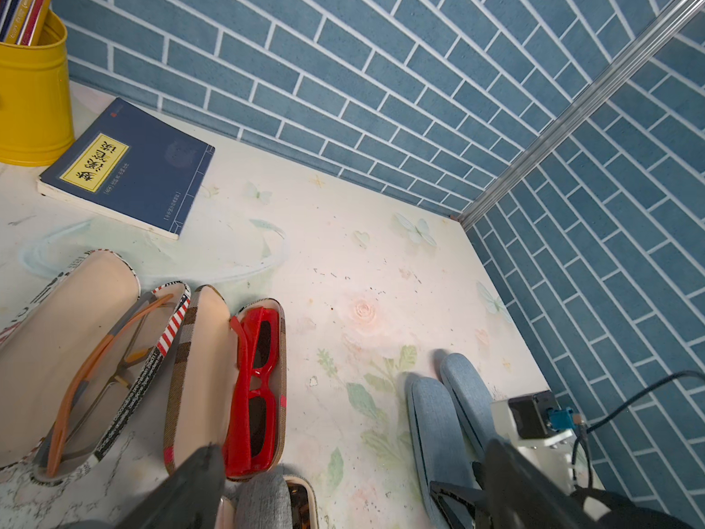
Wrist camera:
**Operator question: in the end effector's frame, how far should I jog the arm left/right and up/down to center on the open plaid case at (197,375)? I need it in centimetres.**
left by 12.9 centimetres; down by 9.8 centimetres

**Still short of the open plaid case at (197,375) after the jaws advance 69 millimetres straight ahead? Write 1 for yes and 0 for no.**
1

